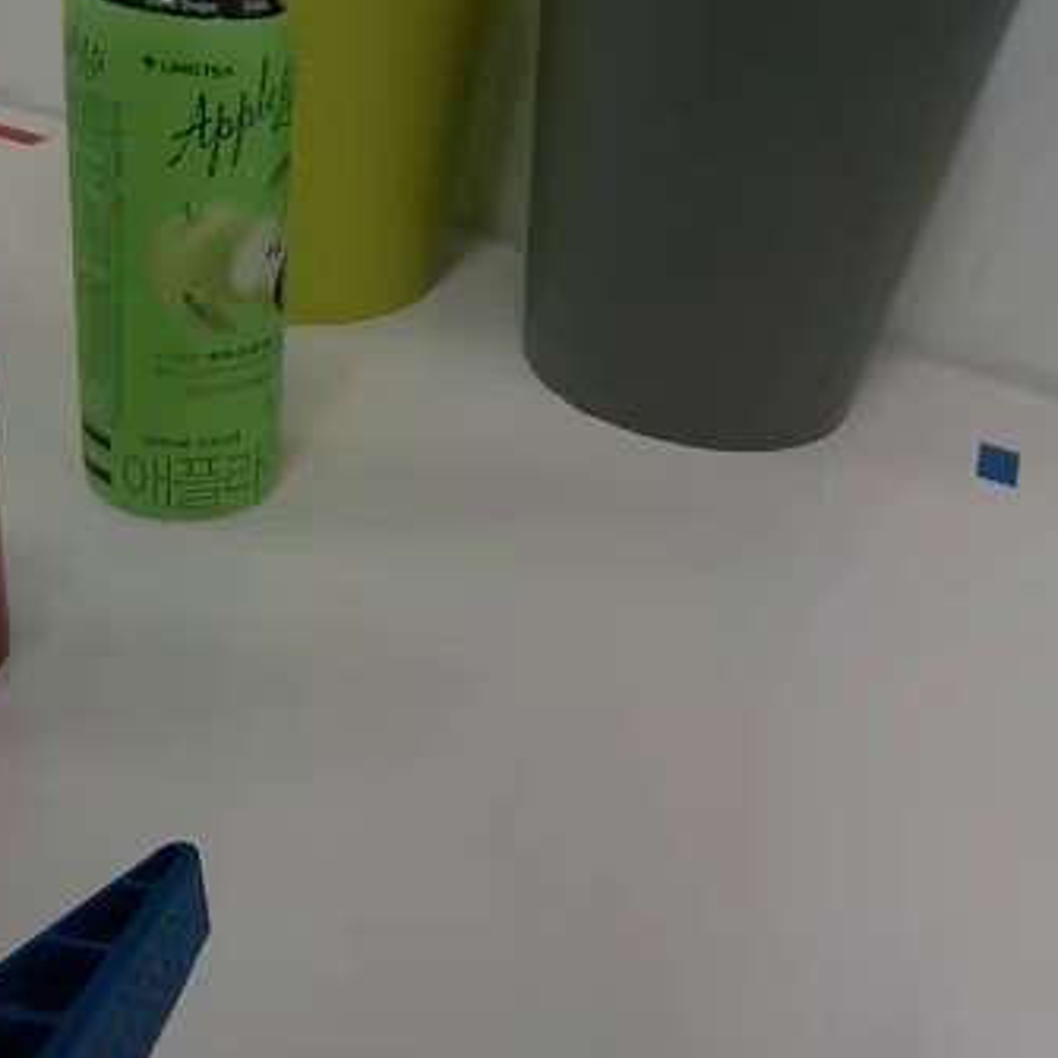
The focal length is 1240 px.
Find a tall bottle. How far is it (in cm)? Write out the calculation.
Pixel: (178, 80)
Edges: (71, 162), (288, 162)
Size in pixels = 288 − 71 = 217 px
Real size ≈ 6.0 cm
Depth = focal length × real size ÷ size in pixels = 1240 × 6.0 ÷ 217 = 34.3 cm
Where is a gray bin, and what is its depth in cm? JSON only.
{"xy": [743, 115], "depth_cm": 44.3}
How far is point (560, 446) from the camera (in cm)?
50.1
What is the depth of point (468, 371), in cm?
54.4
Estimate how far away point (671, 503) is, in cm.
48.1
